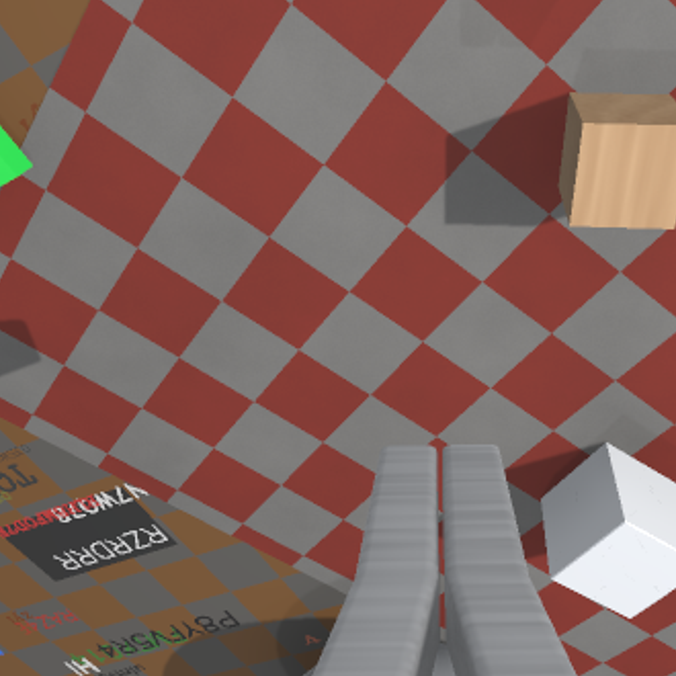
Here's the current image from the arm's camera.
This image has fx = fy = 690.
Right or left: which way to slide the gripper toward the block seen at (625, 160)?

right

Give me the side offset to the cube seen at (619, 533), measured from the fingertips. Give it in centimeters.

right by 6.5 cm

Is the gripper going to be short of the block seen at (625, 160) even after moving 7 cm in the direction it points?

yes

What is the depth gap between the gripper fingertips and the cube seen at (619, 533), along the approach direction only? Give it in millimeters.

80 mm

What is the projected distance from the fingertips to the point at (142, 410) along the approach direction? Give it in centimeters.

12.8 cm

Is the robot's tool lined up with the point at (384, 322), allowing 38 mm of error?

no

